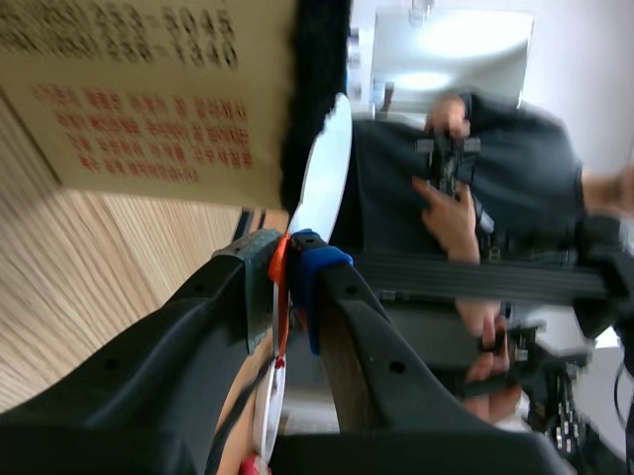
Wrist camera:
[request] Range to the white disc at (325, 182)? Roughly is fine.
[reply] 15 centimeters
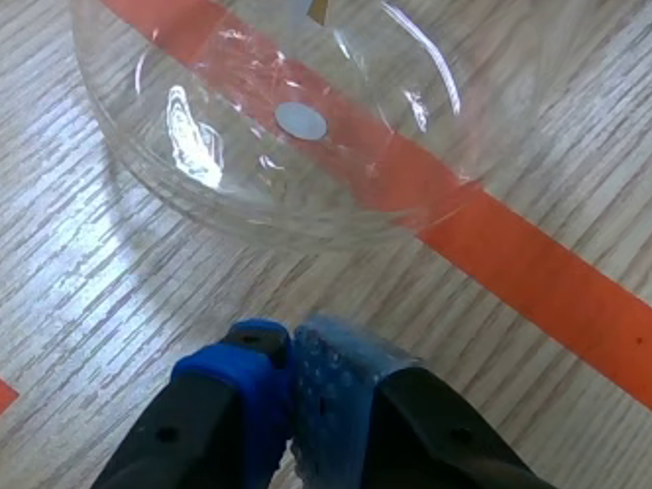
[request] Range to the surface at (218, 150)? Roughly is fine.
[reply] 17 centimeters
